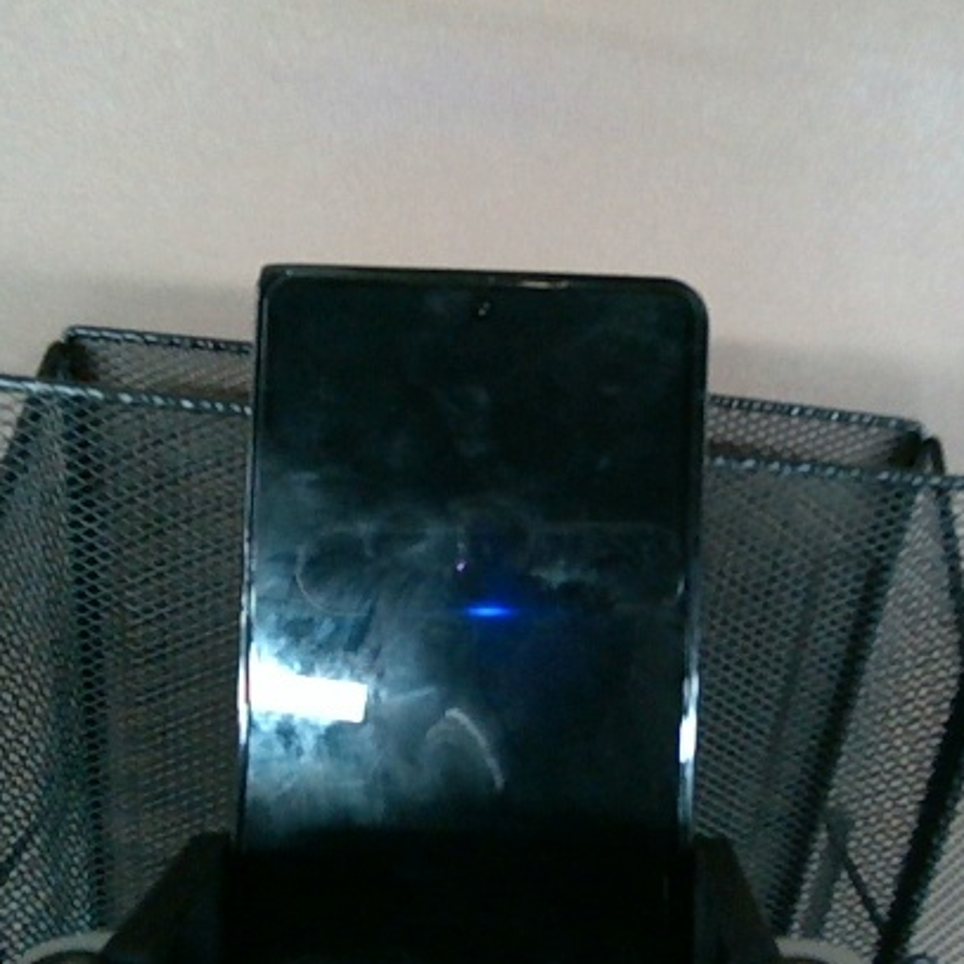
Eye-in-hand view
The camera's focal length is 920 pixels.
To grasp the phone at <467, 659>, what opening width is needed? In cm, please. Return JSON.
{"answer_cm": 7.4}
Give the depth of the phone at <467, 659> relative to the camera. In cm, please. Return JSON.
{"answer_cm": 15.2}
